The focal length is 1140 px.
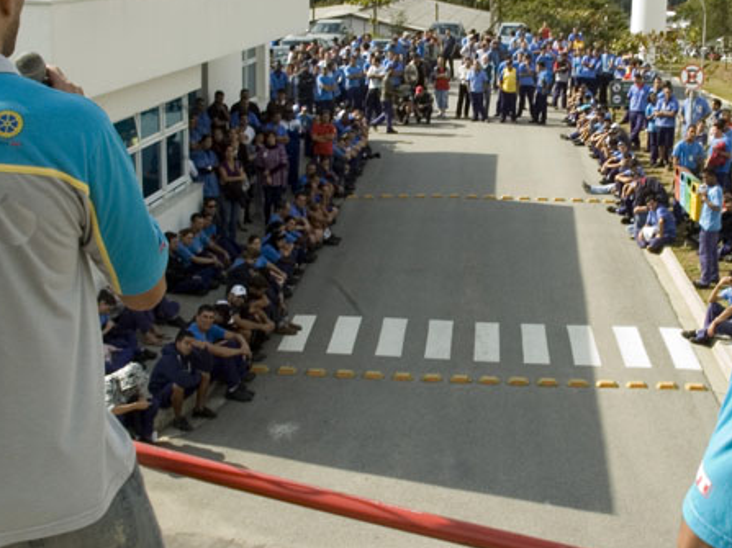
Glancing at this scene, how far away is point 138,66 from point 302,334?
468 centimetres

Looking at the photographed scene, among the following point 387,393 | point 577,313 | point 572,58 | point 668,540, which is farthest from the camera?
point 572,58

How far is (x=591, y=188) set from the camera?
26460 mm

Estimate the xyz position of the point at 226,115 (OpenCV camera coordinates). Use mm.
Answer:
(-2707, -3095, 22346)

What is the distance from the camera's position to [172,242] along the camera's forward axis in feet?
60.5

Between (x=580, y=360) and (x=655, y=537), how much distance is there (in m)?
5.42

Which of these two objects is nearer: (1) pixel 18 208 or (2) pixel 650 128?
(1) pixel 18 208

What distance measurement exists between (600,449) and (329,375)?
4.11 metres

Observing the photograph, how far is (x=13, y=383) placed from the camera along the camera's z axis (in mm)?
2195

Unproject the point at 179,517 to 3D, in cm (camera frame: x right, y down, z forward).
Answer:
(-178, 233, 1099)

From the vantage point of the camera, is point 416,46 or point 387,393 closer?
point 387,393

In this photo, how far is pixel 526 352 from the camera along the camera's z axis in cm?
1695

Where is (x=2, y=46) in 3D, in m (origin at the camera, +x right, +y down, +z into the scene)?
(-0.75, -0.47, 2.40)

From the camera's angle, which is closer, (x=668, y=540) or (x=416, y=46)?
(x=668, y=540)

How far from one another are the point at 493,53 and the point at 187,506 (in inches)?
1104

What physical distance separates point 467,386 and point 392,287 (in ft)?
15.3

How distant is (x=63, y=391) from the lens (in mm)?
2257

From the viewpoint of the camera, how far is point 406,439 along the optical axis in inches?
546

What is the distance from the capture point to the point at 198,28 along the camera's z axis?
19341mm

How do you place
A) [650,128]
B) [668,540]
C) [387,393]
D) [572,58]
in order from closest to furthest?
1. [668,540]
2. [387,393]
3. [650,128]
4. [572,58]

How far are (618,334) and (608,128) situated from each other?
13140 millimetres

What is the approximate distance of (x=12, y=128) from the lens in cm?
217

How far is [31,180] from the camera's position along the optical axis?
2.17 meters
